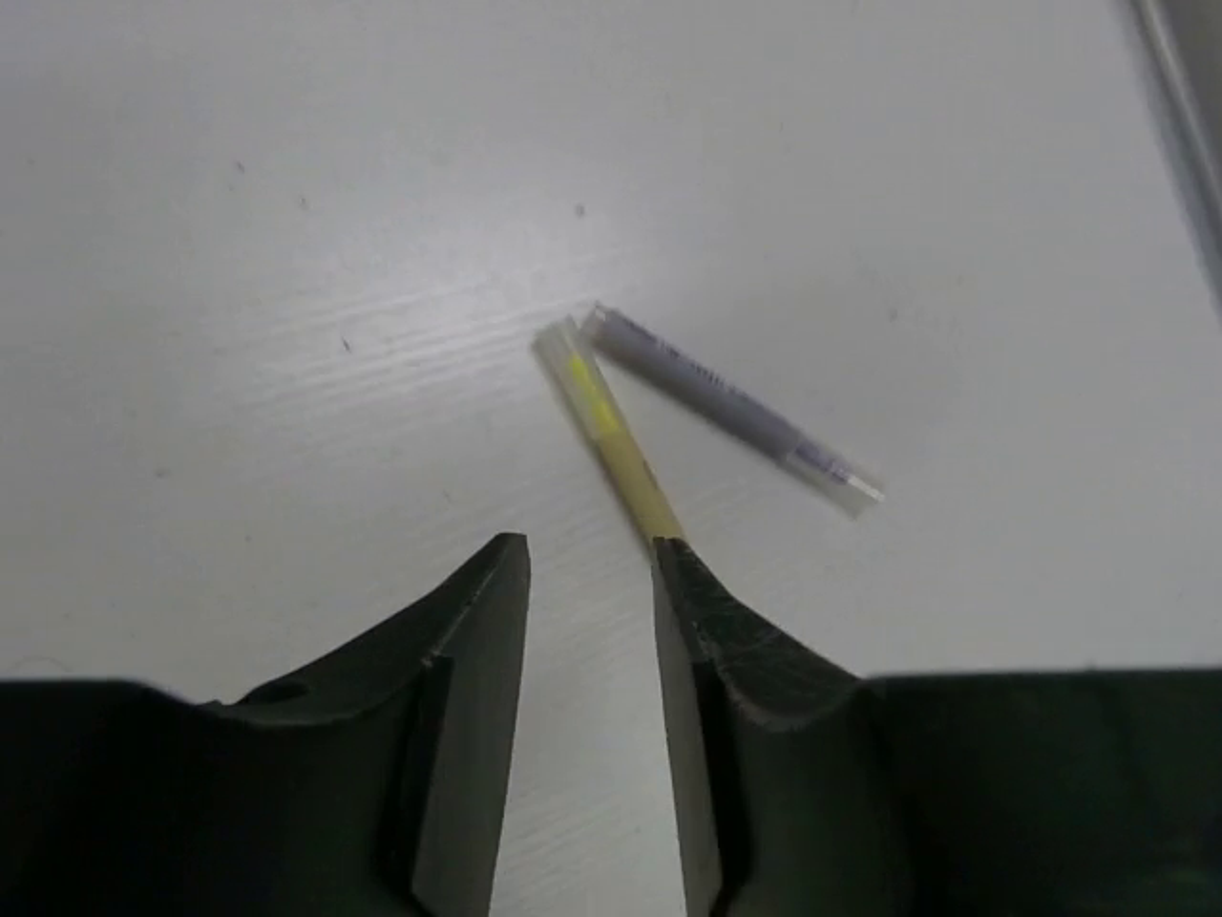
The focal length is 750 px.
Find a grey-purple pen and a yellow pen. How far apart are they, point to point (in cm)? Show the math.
Grey-purple pen: pixel (613, 333), depth ≈ 23.9 cm
Yellow pen: pixel (566, 354), depth ≈ 23.6 cm
Offset in the image plane ≈ 1.7 cm
Depth offset = 23.9 − 23.6 = 0.3 cm
Distance = √(offset in the image plane² + depth offset²) = √(1.7² + 0.3²) = 1.7 cm
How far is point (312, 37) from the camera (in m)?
0.227
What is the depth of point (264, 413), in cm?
21.1
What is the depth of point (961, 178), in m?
0.303
